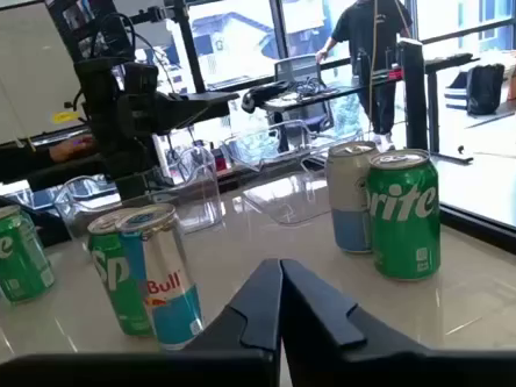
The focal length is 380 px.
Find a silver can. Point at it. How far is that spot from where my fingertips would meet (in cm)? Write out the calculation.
Where the fingertips would meet: at (282, 274), depth ≈ 10.9 cm
Silver can: at (348, 163), depth ≈ 41.0 cm
Forward = object depth − fingertip depth = 41.0 − 10.9 = 30.1 cm
Right of the fingertips ≈ 10.0 cm
Down from the fingertips ≈ -6.9 cm
Straight-line distance = √(forward² + right² + down²) = √(30.1² + 10.0² + (-6.9)²) = 32.5 cm
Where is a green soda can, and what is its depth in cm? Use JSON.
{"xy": [105, 244], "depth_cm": 33.1}
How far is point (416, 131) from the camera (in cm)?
306.0
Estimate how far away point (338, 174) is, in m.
0.417
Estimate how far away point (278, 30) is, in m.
3.403
